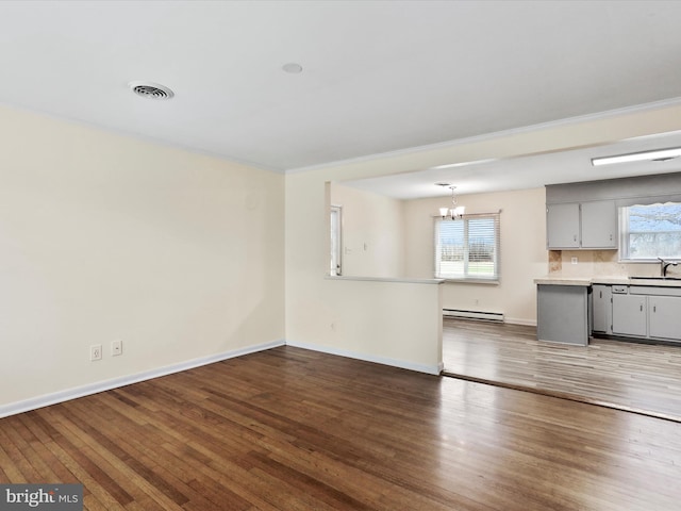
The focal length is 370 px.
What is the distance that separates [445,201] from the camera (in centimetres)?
767

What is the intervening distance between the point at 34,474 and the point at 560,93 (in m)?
4.26

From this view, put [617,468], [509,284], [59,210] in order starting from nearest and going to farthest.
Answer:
[617,468] < [59,210] < [509,284]

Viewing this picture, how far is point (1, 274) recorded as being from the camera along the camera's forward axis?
2.92 meters

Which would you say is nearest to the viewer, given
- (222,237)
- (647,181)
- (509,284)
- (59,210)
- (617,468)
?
(617,468)

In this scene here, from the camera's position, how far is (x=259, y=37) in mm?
2064

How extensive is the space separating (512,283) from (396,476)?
558cm

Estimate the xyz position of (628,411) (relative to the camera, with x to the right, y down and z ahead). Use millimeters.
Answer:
(2351, 1273, 3016)

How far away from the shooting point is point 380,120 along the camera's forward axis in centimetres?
334

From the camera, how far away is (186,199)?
13.6 feet

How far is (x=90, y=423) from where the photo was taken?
9.20 feet

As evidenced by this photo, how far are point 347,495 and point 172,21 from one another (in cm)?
266

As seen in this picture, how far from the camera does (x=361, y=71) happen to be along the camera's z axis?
8.04ft

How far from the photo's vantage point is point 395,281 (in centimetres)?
441

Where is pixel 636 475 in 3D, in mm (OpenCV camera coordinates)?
(1721, 1276, 2145)

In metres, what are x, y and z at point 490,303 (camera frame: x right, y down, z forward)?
(2.85, 0.92, 7.05)

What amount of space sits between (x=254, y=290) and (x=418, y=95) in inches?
126

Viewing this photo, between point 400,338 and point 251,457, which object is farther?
point 400,338

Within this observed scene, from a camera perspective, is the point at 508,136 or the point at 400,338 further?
the point at 400,338

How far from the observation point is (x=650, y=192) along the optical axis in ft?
18.3

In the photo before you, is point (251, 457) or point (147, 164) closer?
point (251, 457)

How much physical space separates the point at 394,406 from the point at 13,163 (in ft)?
12.1

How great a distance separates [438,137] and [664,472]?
3.10 meters
